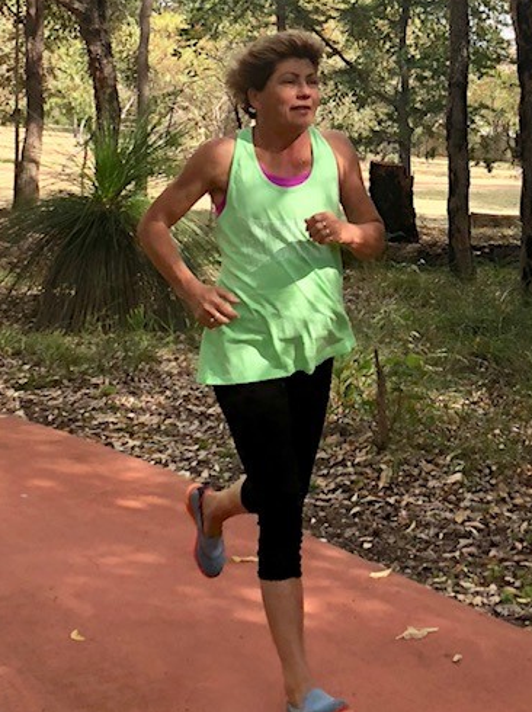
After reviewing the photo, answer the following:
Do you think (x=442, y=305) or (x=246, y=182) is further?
(x=442, y=305)

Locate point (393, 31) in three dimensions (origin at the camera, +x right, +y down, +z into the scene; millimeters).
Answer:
(2371, -6059, 21192)

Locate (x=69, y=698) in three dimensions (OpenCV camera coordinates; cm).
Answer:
(-50, 87, 297)

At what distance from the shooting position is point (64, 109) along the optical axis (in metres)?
32.1

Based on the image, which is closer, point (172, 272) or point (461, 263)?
point (172, 272)

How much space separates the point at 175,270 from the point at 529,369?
4175mm

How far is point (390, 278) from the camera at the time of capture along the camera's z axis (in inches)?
425

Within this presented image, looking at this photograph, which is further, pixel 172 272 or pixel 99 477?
pixel 99 477

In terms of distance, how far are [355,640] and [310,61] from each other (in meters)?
1.64

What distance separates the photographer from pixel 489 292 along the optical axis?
1009 cm

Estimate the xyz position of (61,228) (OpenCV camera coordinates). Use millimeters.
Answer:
(-1409, -878, 7918)

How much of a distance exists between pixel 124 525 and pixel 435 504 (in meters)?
1.26

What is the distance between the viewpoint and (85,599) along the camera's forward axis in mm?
3582

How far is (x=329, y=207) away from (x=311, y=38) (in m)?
0.42

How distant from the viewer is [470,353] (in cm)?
710

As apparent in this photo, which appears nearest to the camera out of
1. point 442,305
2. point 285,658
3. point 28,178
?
point 285,658

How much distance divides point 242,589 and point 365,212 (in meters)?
1.40

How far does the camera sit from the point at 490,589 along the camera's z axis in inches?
151

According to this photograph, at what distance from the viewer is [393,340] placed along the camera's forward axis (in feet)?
24.3

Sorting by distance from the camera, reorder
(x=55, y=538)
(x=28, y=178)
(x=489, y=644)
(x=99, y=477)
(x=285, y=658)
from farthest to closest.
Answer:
1. (x=28, y=178)
2. (x=99, y=477)
3. (x=55, y=538)
4. (x=489, y=644)
5. (x=285, y=658)

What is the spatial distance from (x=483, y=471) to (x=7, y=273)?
4.62 m

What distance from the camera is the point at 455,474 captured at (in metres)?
4.93

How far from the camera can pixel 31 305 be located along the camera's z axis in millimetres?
8463
